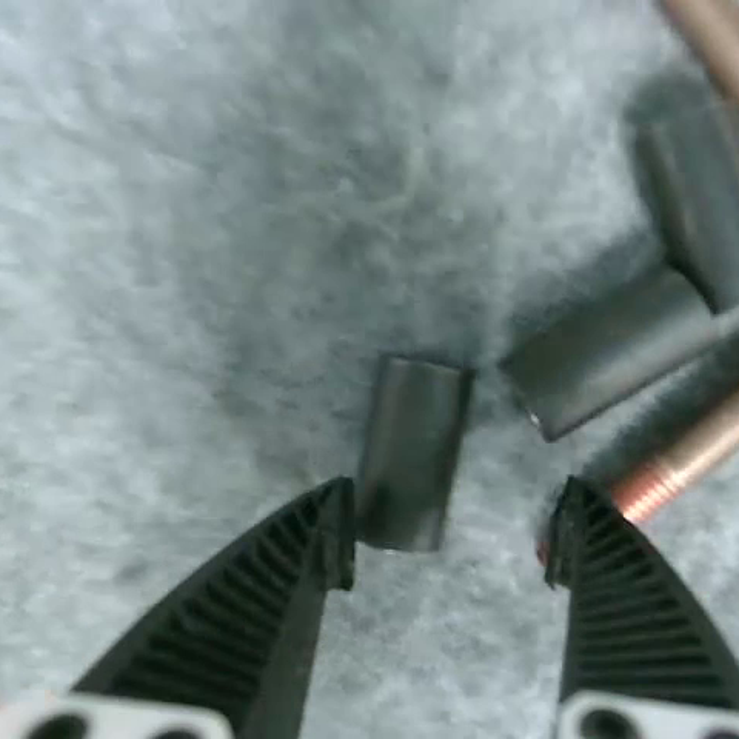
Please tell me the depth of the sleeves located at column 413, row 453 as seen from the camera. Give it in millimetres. Its depth is about 123 millimetres.
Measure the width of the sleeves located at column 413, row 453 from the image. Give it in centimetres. The sleeves located at column 413, row 453: about 1.8 centimetres.
